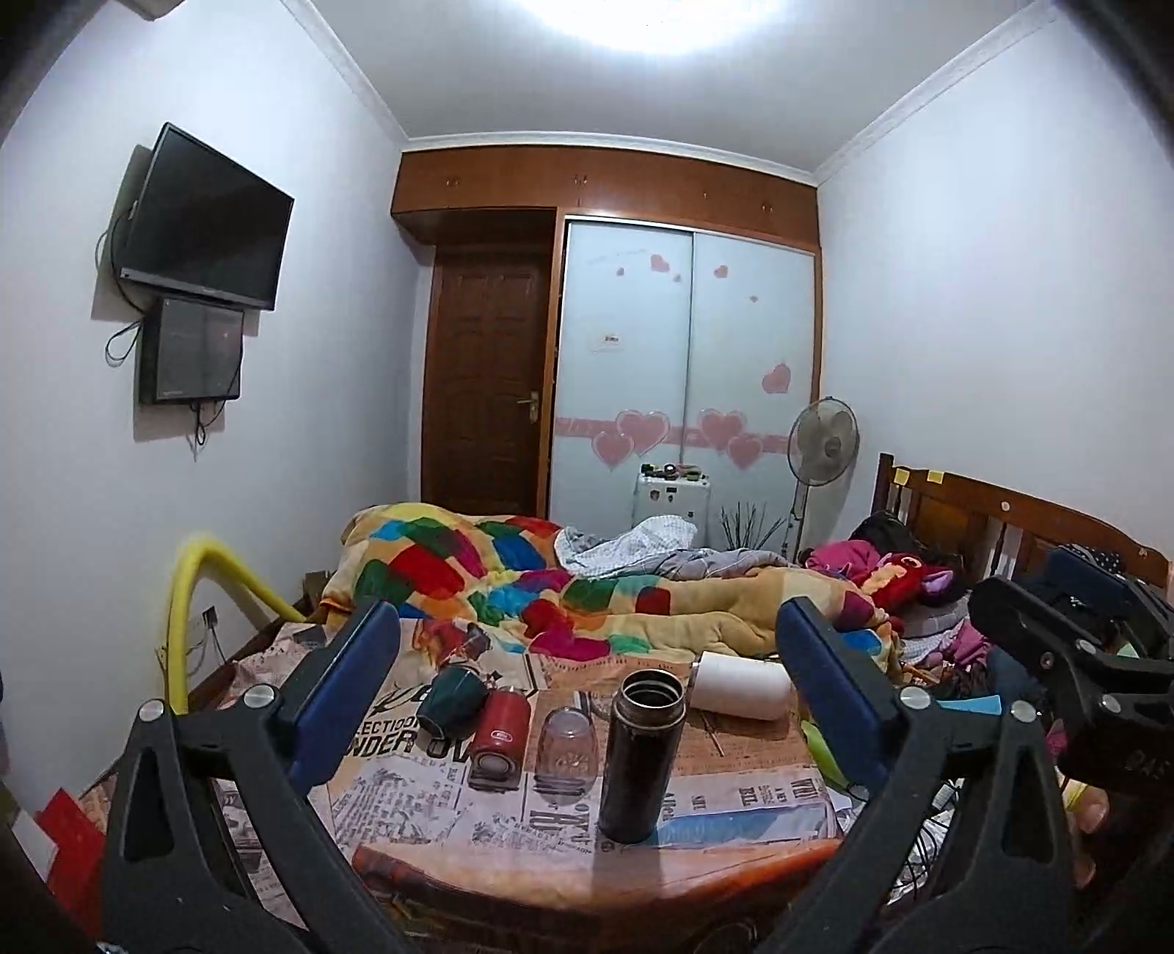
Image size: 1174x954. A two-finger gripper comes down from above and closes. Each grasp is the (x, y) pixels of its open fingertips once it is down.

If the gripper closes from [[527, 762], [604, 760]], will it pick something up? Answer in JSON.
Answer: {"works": false, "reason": "slips"}

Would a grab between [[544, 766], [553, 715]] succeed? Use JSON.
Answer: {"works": true}

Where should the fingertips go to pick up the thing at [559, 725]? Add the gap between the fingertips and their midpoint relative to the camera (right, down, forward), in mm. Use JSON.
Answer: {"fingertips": [[531, 740], [602, 742]], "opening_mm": 80, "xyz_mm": [-23, 300, 442]}

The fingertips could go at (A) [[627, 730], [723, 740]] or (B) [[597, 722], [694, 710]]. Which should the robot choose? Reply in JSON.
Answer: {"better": "B", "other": "finger_hits_object"}

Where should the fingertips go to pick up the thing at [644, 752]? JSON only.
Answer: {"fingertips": [[599, 710], [695, 721]]}

